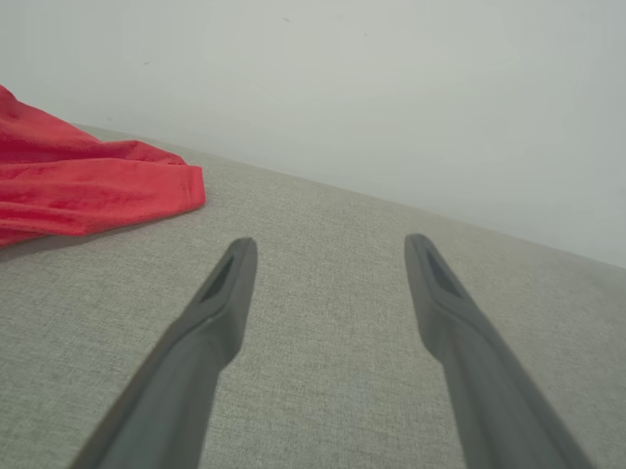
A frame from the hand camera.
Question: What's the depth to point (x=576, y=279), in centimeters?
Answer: approx. 42.1 centimetres

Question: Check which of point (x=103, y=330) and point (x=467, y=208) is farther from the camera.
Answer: point (x=467, y=208)

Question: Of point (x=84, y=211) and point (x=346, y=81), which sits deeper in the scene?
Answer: point (x=346, y=81)

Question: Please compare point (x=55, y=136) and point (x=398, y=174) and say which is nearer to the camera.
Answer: point (x=55, y=136)

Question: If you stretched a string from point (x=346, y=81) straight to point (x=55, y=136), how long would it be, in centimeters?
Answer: approx. 40.9 centimetres

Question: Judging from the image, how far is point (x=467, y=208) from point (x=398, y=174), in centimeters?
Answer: approx. 15.0 centimetres

